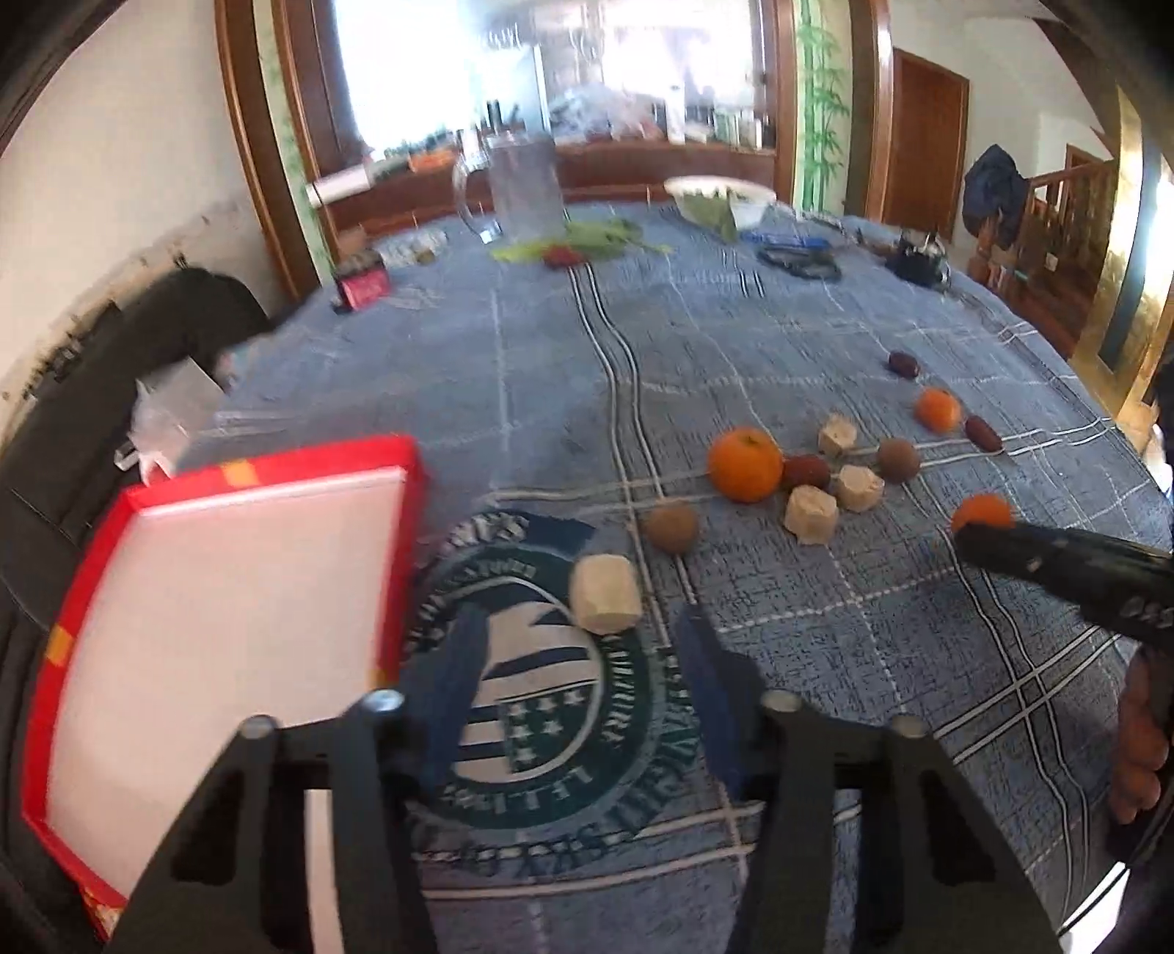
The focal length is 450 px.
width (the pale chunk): 1.0 inches
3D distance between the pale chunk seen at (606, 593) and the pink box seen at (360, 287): 16.1 inches
